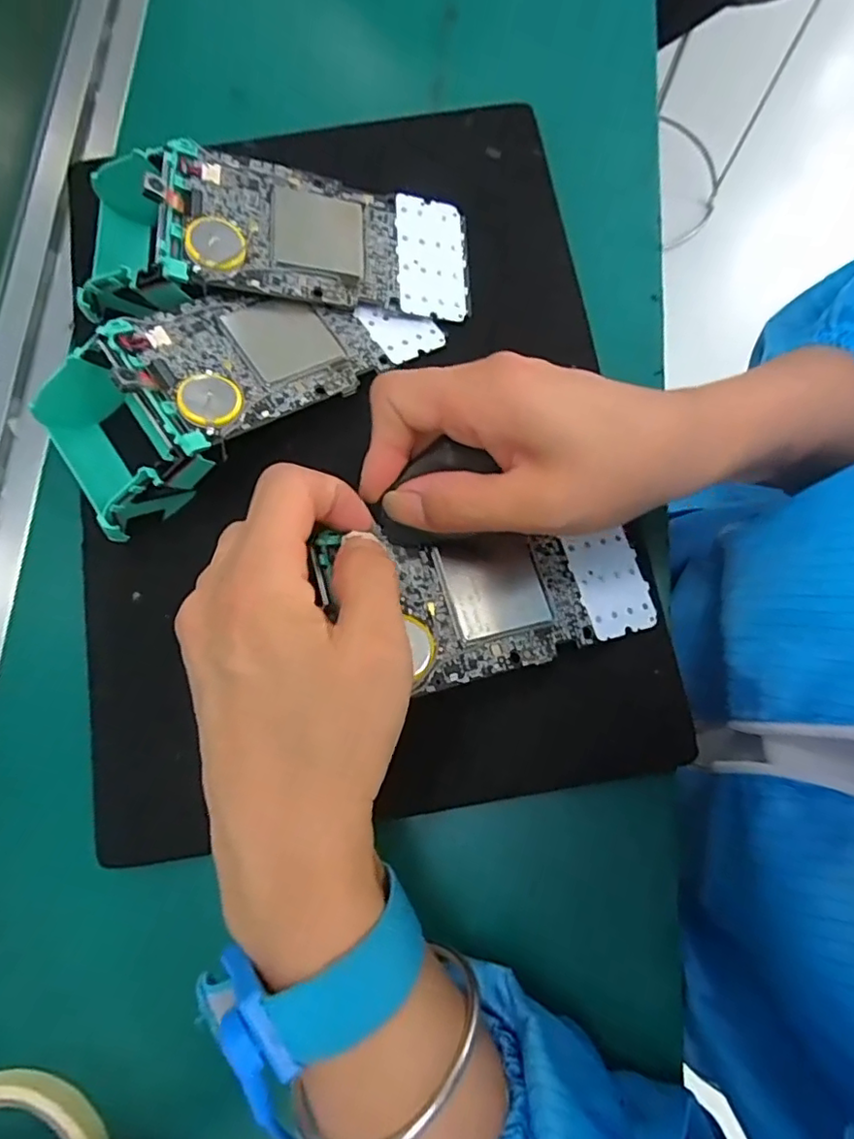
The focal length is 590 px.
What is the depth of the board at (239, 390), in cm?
25.2
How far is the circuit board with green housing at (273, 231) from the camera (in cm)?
27.6
